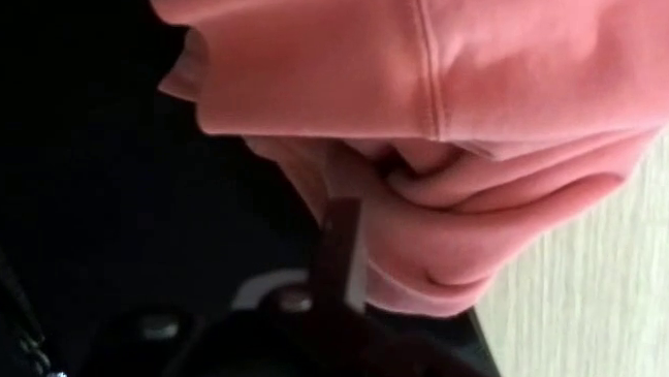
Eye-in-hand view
> What distance is the spot at pixel (524,244) from the camera at in cm?
28.2 centimeters.
> Any idea how far the spot at pixel (524,244) is from the spot at pixel (550,356) in cm?
7.0 centimeters.
> From where the camera sits, does the spot at pixel (546,77) lie nearer than the spot at pixel (550,356)? Write 1 for yes and 0 for no.
1
> For the spot at pixel (447,296) and the spot at pixel (509,11), which is farther from the camera?
The spot at pixel (447,296).
> How far does the spot at pixel (471,250) lie from the point of view of this shot in cm?
28.0 centimeters.
> What's the camera's distance to the spot at pixel (372,262) in cm?
29.8 centimeters.
